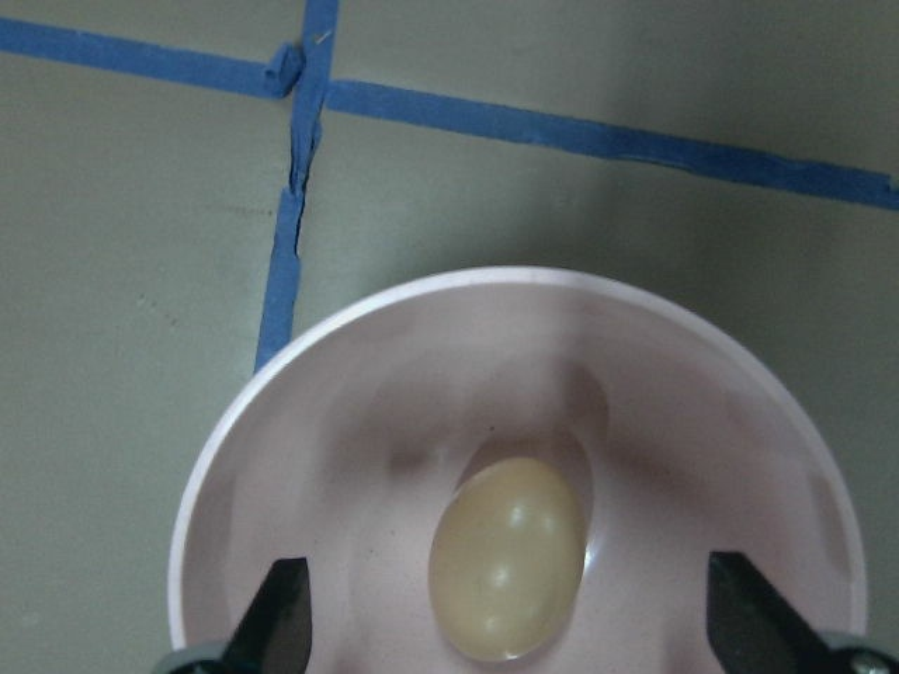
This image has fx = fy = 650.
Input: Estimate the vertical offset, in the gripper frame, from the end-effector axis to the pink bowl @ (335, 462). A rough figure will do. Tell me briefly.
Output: That's 2 centimeters up, gripper frame.
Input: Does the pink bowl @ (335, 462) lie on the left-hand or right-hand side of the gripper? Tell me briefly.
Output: Left, that's it.
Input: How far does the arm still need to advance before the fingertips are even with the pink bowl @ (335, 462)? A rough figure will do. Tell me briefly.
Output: Estimated 3 centimeters.
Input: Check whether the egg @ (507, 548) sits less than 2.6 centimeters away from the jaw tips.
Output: Yes.
